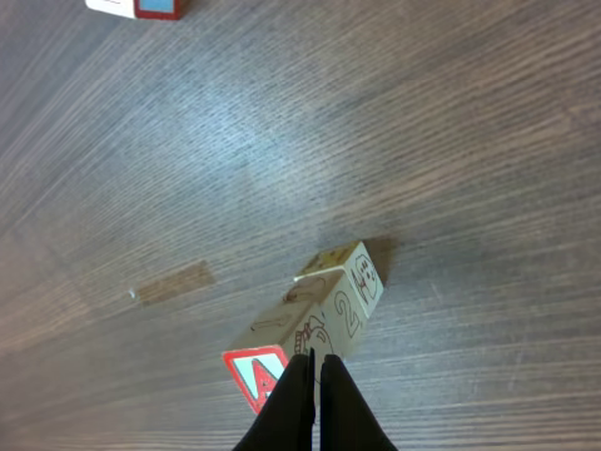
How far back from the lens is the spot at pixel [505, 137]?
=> 165 mm
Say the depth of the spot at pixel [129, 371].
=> 363 mm
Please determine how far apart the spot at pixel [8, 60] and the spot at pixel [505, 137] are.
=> 317 mm
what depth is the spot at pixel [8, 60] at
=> 282 mm
